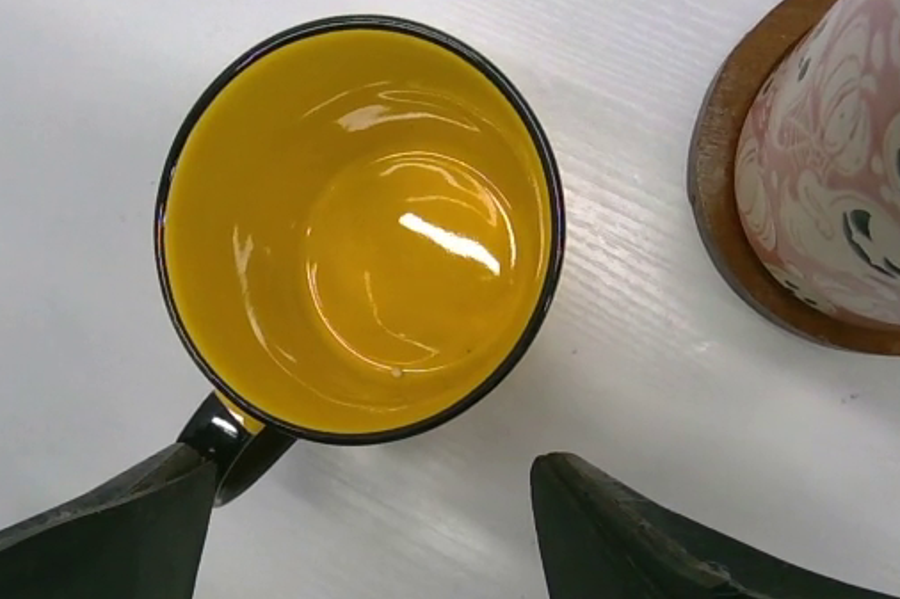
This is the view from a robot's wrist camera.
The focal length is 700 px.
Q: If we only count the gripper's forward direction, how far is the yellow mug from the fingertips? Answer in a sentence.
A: The remaining forward travel before the fingers are even with the yellow mug is 84 millimetres.
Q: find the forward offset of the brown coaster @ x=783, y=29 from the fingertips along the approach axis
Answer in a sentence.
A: In the pointing direction, the distance still to close between the jaws and the brown coaster is 114 millimetres.
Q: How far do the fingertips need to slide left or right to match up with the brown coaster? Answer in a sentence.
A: To be in line with the brown coaster, the fingertips should slide 112 millimetres right.
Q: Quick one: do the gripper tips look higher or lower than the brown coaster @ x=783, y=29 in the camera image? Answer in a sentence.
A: In the camera image, the gripper tips appear lower than the brown coaster @ x=783, y=29.
